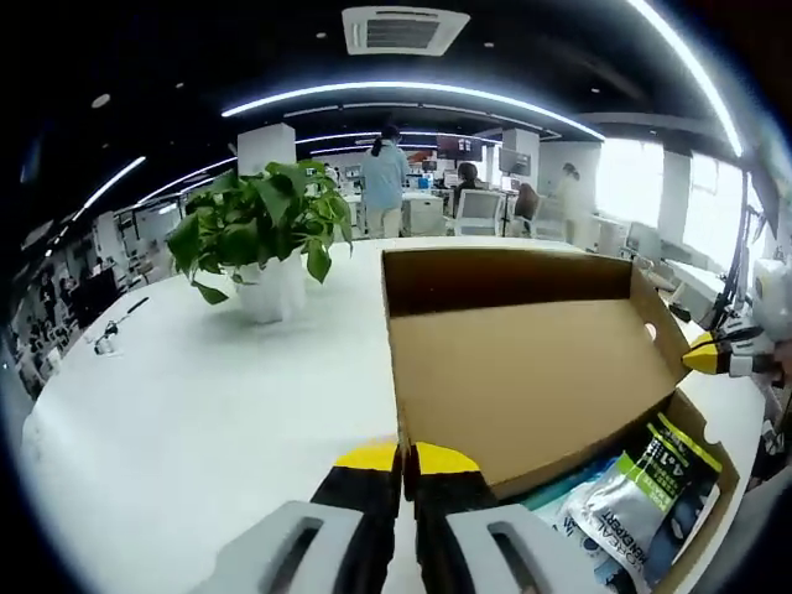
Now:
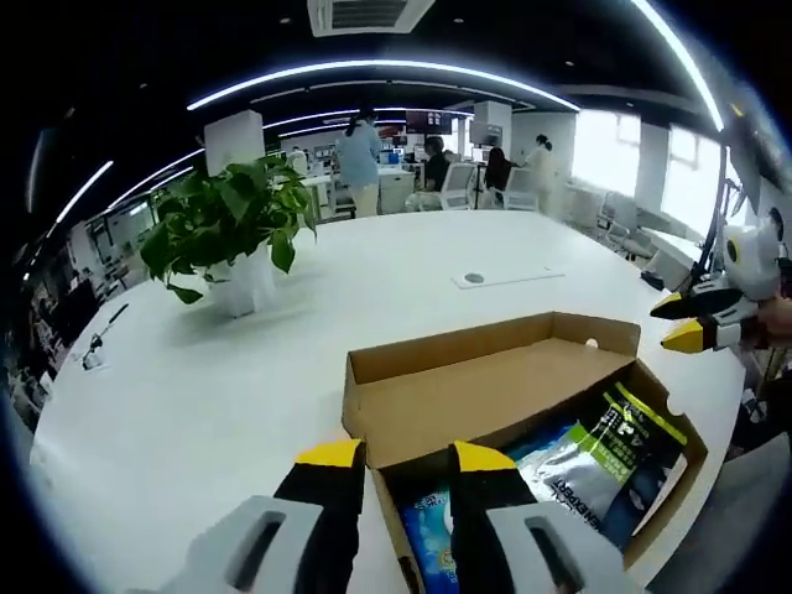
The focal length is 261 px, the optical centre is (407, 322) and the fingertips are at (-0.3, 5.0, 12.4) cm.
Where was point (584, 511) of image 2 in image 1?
[629, 542]
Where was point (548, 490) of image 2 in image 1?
[596, 523]
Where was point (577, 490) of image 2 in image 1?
[624, 522]
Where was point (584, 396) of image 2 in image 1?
[632, 428]
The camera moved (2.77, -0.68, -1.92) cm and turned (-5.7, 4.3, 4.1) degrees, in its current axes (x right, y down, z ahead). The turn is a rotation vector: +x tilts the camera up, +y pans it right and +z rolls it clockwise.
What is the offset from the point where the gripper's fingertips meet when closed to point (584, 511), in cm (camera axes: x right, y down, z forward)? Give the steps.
In image 1: (629, 542)
Lens distortion: too large to triangulate
Estimated depth ~ 12.2 cm
Right of the camera ~ 13.2 cm
Down from the camera ~ 14.1 cm
Offset = (right, down, depth) - fingertips = (13.2, 14.1, 12.2) - (-0.3, 5.0, 12.4) = (13.5, 9.1, -0.2) cm
Between the fingers? no
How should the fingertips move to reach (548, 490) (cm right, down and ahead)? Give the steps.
In image 1: (596, 523)
Lens distortion: too large to triangulate
Estimated depth ~ 14.9 cm
Right of the camera ~ 10.9 cm
Down from the camera ~ 13.0 cm
Offset = (right, down, depth) - fingertips = (10.9, 13.0, 14.9) - (-0.3, 5.0, 12.4) = (11.2, 8.0, 2.5) cm
Between the fingers? no
